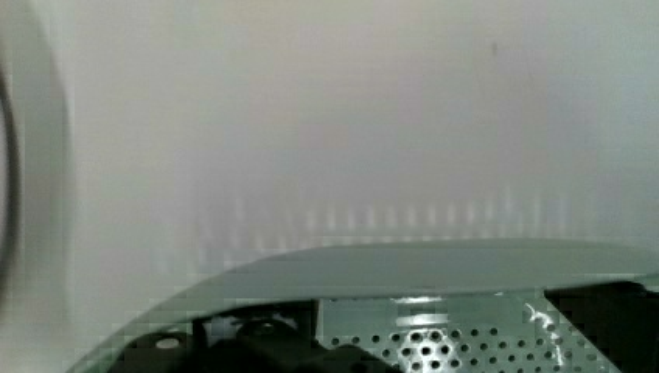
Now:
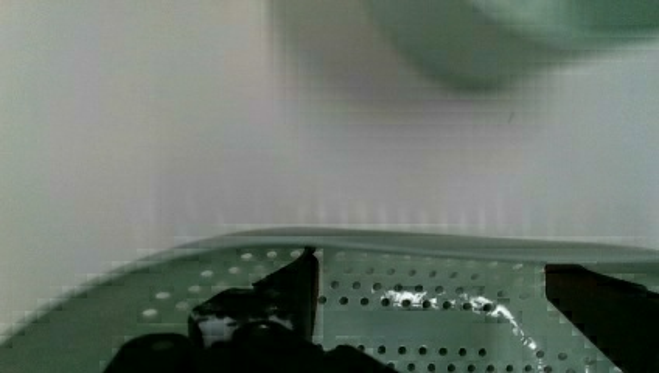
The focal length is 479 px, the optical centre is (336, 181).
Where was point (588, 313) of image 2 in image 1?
on the gripper
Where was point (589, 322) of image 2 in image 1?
on the gripper
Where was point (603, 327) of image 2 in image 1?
on the gripper
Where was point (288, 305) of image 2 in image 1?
on the gripper
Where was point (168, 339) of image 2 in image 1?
on the gripper
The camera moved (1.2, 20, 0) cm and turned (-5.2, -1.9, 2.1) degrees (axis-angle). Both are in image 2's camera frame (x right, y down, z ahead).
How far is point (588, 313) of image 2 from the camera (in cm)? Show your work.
Match in image 1: it moves with the camera, so can't triangulate
Estimated depth ≈ 14.8 cm
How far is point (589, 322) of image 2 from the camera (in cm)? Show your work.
Match in image 1: it moves with the camera, so can't triangulate
Estimated depth ≈ 14.7 cm
